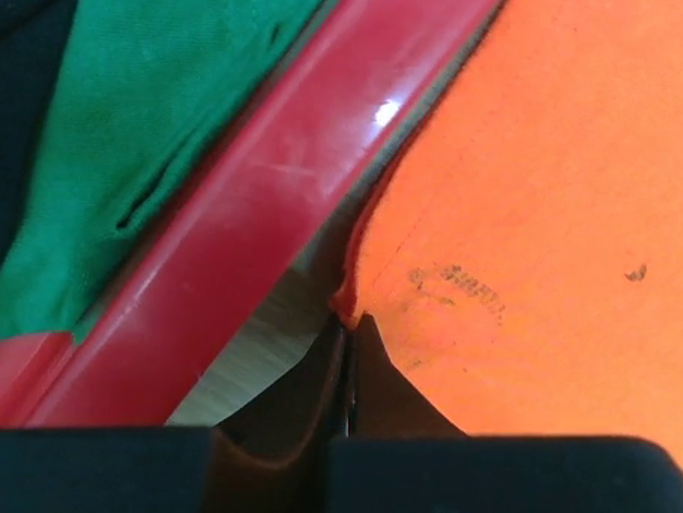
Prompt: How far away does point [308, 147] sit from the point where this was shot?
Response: 6.9 centimetres.

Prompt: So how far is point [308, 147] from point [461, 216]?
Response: 9.0 centimetres.

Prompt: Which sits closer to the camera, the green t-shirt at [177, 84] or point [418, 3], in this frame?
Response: Point [418, 3].

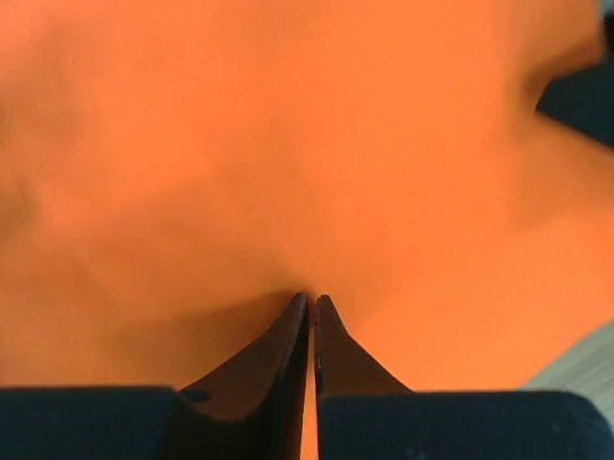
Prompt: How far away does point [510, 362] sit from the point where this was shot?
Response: 19.1 centimetres.

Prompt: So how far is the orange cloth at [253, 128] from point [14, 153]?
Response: 5.6 centimetres.

